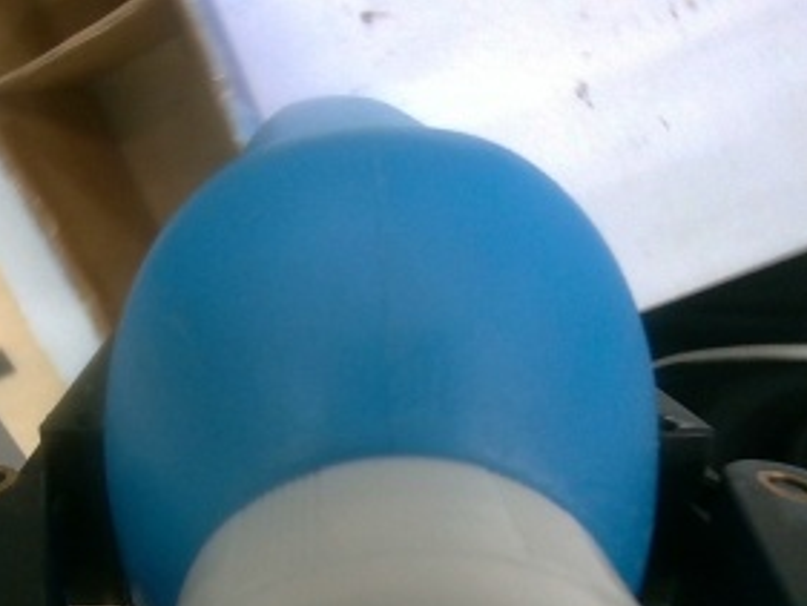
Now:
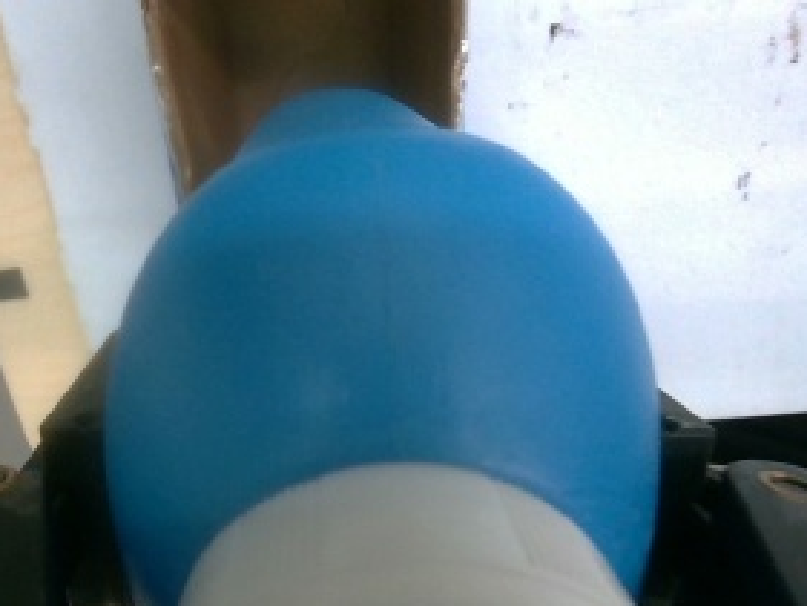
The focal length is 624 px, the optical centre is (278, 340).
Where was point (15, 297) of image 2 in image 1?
[5, 373]
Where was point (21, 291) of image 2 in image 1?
[8, 367]
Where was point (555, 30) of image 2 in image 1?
[368, 17]
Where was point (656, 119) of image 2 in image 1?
[483, 62]
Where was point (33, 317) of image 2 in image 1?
[23, 386]
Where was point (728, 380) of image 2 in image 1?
[643, 269]
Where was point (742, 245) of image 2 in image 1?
[605, 146]
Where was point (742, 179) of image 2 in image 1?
[580, 90]
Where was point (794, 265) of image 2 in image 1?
[659, 150]
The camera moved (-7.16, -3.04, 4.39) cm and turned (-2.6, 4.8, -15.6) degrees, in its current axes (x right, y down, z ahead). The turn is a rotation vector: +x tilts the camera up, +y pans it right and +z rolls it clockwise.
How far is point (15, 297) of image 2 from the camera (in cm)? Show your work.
In image 1: (5, 373)
Lens distortion: small
With the camera's turn undone = (5, 373) rotated by (2.6, -4.8, 15.6) degrees = (-54, 261)
Parallax in x = -54 - 15 = -69 px
Pixels from centre = -54 - 278 = -332 px
Depth = (focal length * move right - pixels from centre * move ahead) / parallax = (624 * (-7.16) - (-332) * 4.39) / (-69) = (-4467.84 - (-1457.48)) / (-69) = -3010.36 / (-69) = 43.6 cm
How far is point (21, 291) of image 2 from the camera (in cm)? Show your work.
In image 1: (8, 367)
Lens distortion: small
With the camera's turn undone = (8, 367) rotated by (2.6, -4.8, 15.6) degrees = (-50, 255)
Parallax in x = -50 - 21 = -71 px
Pixels from centre = -50 - 278 = -328 px
Depth = (focal length * move right - pixels from centre * move ahead) / parallax = (624 * (-7.16) - (-328) * 4.39) / (-71) = (-4467.84 - (-1439.92)) / (-71) = -3027.92 / (-71) = 42.6 cm
